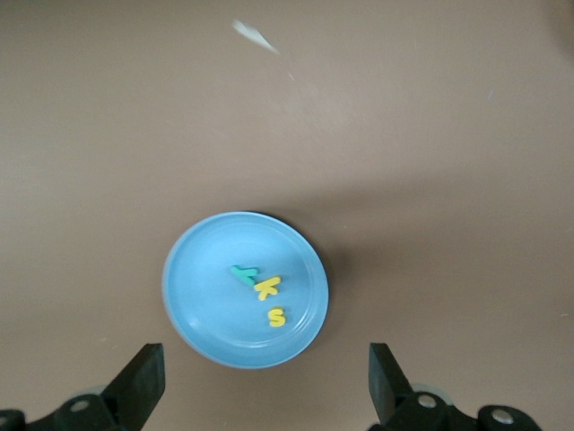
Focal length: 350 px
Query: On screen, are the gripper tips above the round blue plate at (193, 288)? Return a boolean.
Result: False.
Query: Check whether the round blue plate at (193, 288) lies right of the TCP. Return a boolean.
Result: false
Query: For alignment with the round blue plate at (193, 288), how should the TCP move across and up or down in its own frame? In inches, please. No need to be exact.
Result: 4 inches to the left and 2 inches down.
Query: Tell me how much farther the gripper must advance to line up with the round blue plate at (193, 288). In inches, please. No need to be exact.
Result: 10 inches.
